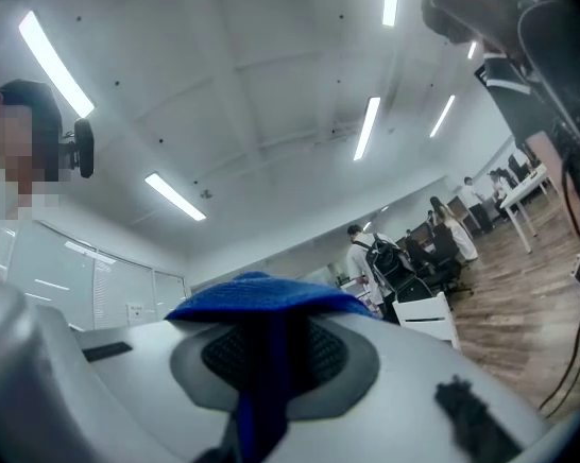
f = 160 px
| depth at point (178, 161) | 7.7 feet |
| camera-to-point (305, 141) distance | 10.0 feet |
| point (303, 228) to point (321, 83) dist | 9.4 feet |
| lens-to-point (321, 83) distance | 6.7 feet |
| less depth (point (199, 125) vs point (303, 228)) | point (199, 125) |
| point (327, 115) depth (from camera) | 8.6 feet |
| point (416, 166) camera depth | 13.5 feet |
